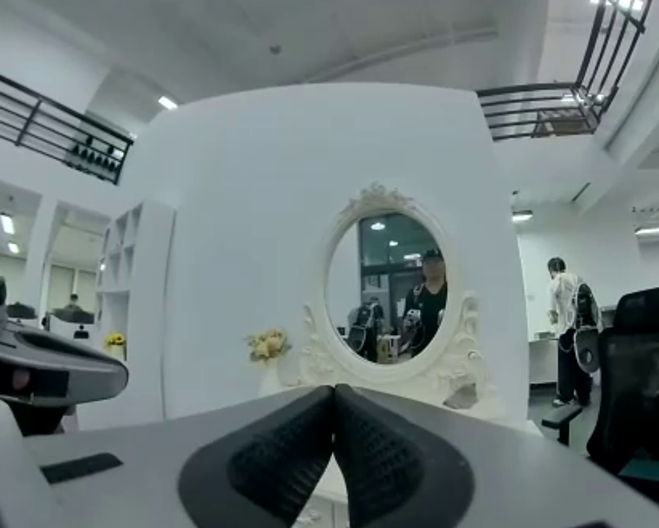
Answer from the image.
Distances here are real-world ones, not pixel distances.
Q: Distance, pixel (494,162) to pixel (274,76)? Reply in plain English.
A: Straight-line distance, pixel (494,162) to pixel (274,76): 556.9 centimeters.
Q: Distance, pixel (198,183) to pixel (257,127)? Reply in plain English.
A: Straight-line distance, pixel (198,183) to pixel (257,127): 57.2 centimeters.
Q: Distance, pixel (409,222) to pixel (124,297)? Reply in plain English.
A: Straight-line distance, pixel (409,222) to pixel (124,297): 215.5 centimeters.
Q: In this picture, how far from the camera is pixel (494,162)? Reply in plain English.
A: The estimated depth of pixel (494,162) from the camera is 76.3 centimeters.
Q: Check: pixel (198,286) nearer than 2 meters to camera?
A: yes
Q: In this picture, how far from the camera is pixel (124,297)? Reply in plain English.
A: The distance between the lens and pixel (124,297) is 163.8 centimeters.
